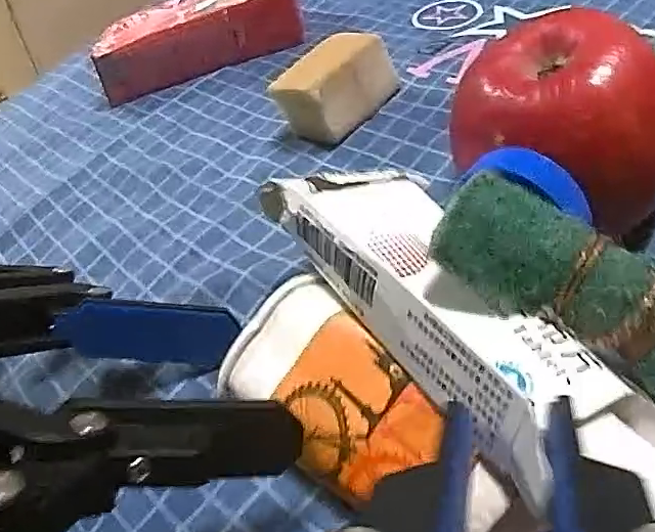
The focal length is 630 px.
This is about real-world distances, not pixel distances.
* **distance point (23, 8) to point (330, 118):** 1363 mm
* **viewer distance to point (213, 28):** 337 mm
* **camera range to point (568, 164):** 160 mm
